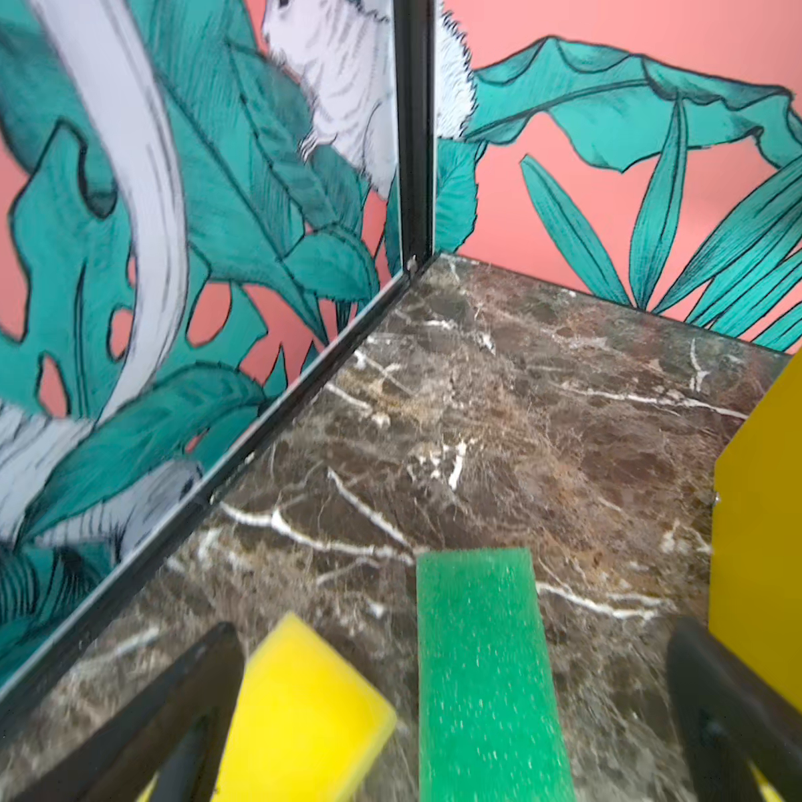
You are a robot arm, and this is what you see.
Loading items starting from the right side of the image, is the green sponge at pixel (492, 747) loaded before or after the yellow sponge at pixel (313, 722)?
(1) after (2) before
(2) before
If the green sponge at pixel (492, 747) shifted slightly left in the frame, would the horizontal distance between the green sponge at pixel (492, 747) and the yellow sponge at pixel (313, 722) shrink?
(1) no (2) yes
(2) yes
